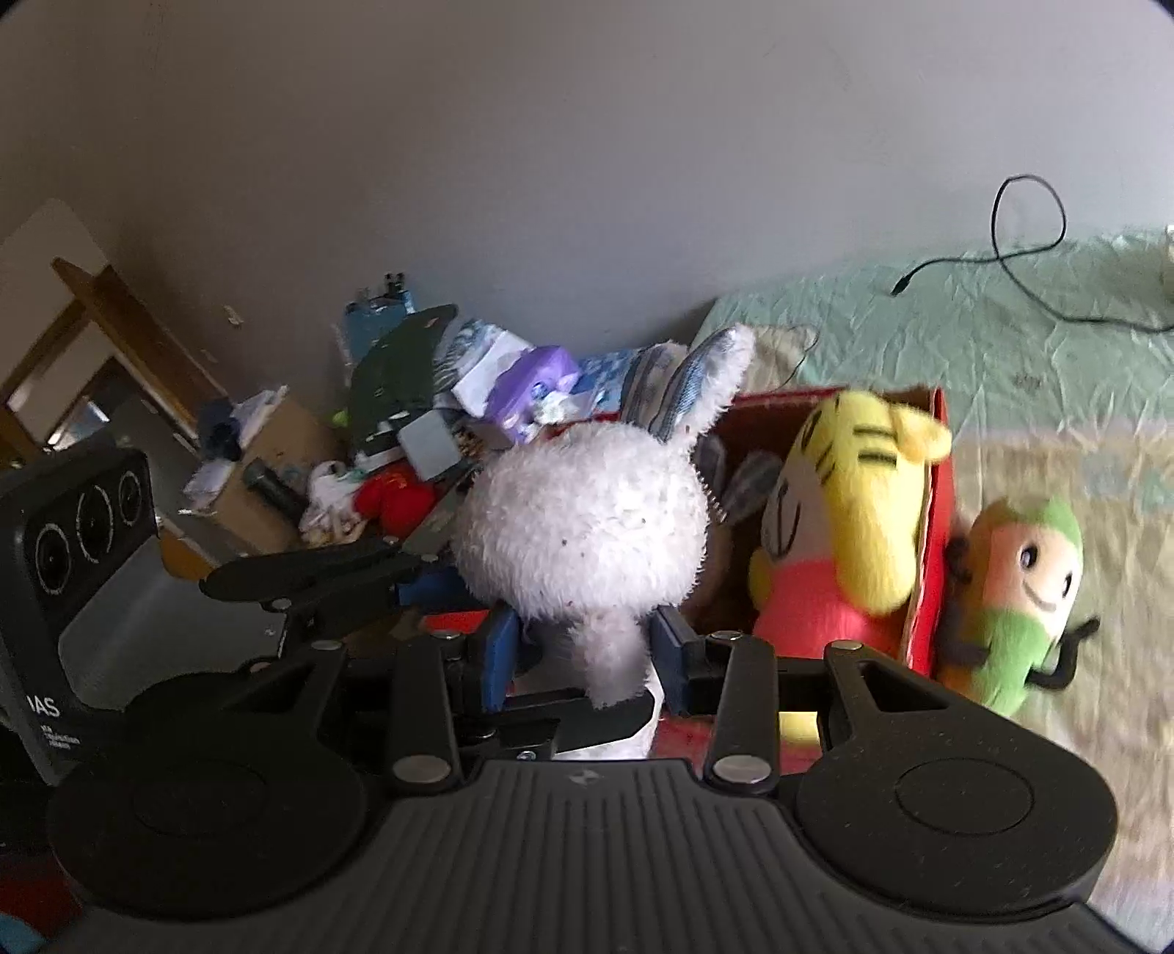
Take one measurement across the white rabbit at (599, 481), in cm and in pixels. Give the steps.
Physical size ≈ 5.5 cm
Opposite edges: (526, 445), (707, 536)
Size in pixels = sqrt((707 - 526)^2 + (536 - 445)^2) = 203 px
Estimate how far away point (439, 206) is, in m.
0.788
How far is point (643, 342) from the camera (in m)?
0.843
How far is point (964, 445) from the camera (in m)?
0.340
